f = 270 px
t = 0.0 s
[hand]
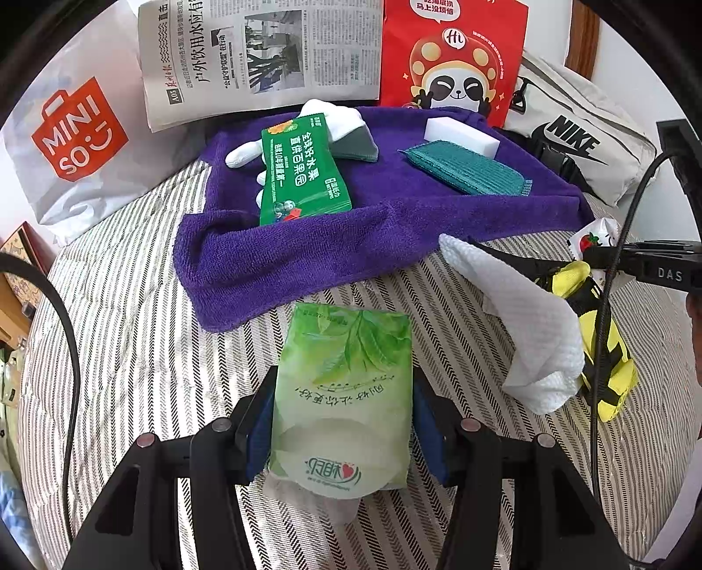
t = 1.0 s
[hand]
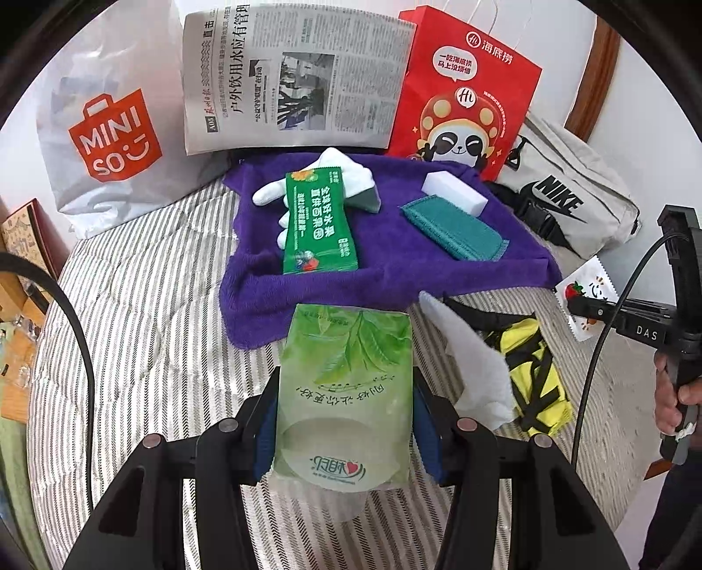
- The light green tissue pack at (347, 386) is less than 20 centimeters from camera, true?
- yep
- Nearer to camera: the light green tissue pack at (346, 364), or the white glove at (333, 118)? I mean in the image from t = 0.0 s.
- the light green tissue pack
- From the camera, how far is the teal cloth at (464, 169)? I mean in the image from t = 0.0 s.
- approx. 20.3 centimeters
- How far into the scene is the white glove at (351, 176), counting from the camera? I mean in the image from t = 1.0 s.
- approx. 23.7 centimeters
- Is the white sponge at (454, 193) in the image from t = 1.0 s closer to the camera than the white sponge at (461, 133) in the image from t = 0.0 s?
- nope
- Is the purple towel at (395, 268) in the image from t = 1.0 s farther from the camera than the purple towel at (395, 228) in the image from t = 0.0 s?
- yep
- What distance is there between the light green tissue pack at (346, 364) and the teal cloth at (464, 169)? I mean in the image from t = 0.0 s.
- approx. 20.5 centimeters
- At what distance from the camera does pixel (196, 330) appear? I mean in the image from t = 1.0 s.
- approx. 18.2 centimeters
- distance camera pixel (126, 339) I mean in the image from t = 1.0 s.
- approx. 16.3 centimeters
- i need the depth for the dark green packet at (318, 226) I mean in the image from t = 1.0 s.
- approx. 21.3 centimeters
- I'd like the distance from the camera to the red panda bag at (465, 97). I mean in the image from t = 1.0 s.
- approx. 27.4 centimeters
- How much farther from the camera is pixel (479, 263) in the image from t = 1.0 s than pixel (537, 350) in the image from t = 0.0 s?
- 12.5 centimeters
